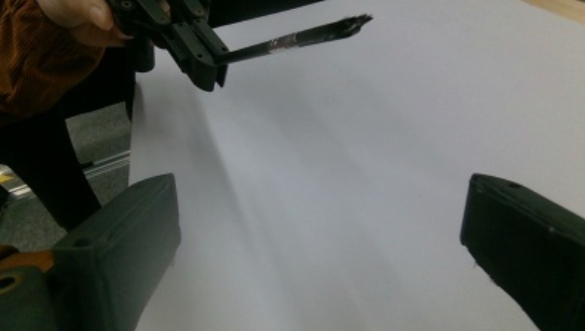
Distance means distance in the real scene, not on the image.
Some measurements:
distance from the spot at (353,179) to the spot at (123,278) is roughly 7.9 in
The distance from the camera to the spot at (498,315) is 6.7 in.
Between the spot at (167,30) and the spot at (16,48), the more distant from the lens is the spot at (16,48).
In this photo, of the spot at (551,105) and the spot at (123,278), the one closer to the camera is the spot at (123,278).
The image puts the spot at (353,179) at a depth of 9.7 in.
